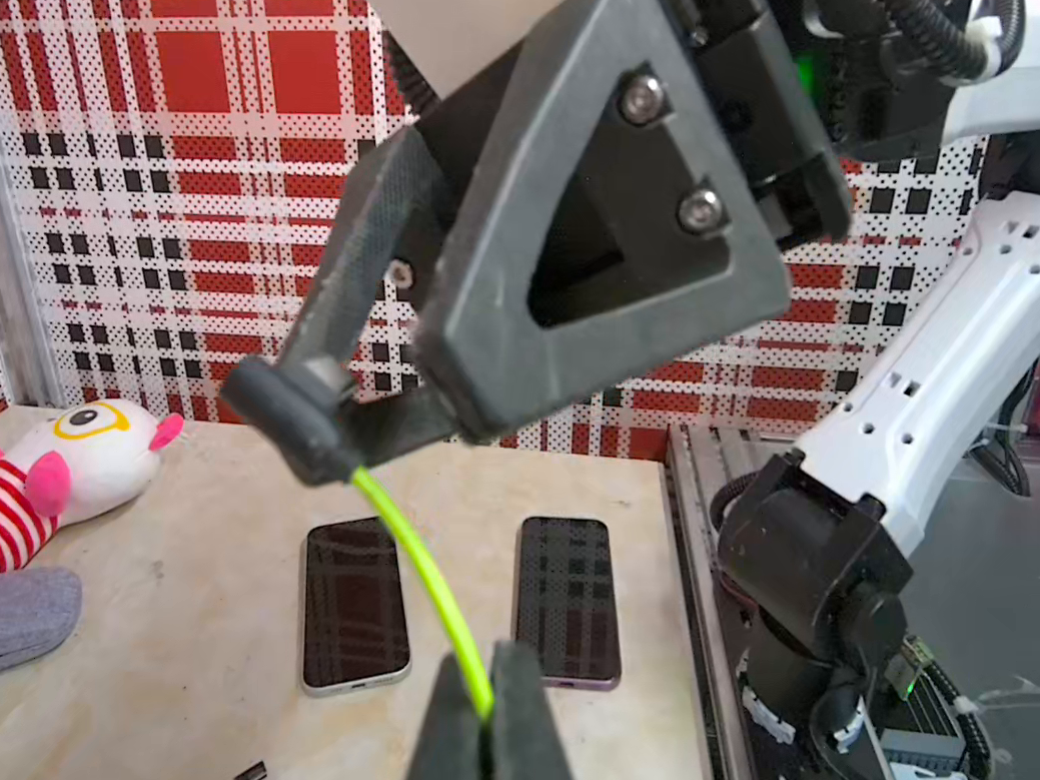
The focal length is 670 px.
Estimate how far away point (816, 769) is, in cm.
37.0
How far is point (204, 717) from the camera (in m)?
0.415
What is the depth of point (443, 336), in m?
0.079
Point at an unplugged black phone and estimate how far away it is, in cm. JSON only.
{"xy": [562, 601], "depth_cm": 49.2}
